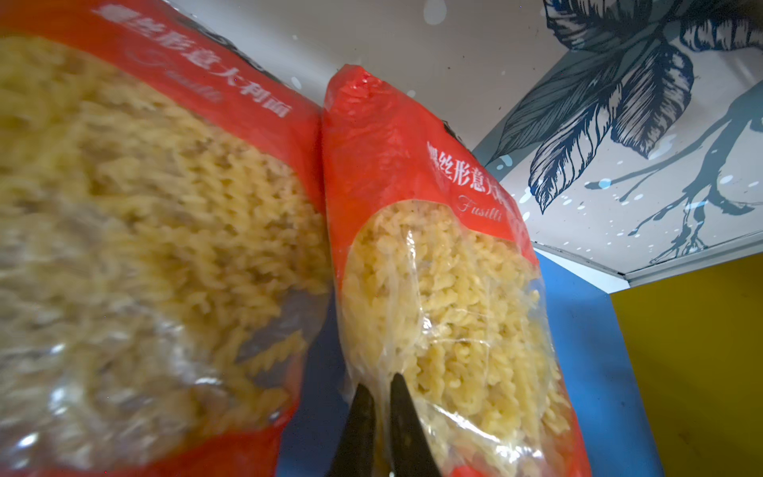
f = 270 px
left/right distance from the fingertips to the red fusilli bag near <433, 289>
Tell me briefly.
Around 0.024 metres to the right.

how much further forward from the gripper tips to the red fusilli bag near <433, 289>
Tell me briefly.
Still 0.030 metres.

Teleop check: in the wrist view, should I jog up or down to line up with the red fusilli bag near <433, 289>, and how far? Tell me briefly.
A correction of 0.017 metres up.

